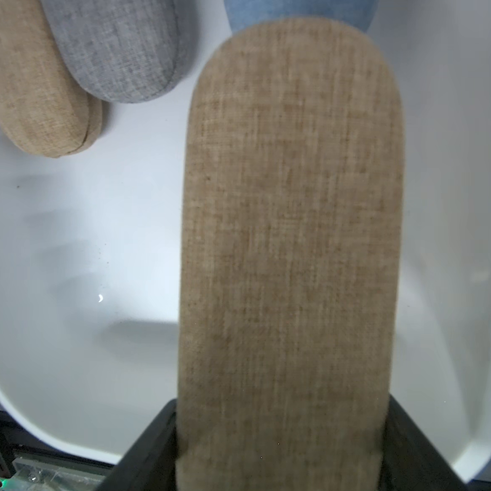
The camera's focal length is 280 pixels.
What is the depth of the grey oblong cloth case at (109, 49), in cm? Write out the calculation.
Physical size ≈ 5.9 cm
Edge pixels: (60, 49), (190, 49)
Size in the image = 190 - 60 = 130 px
Depth = focal length × physical size / size in the image = 280 × 5.9 / 130 = 12.7 cm
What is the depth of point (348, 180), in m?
0.065
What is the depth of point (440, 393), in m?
0.121
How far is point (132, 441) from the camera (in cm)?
14.9
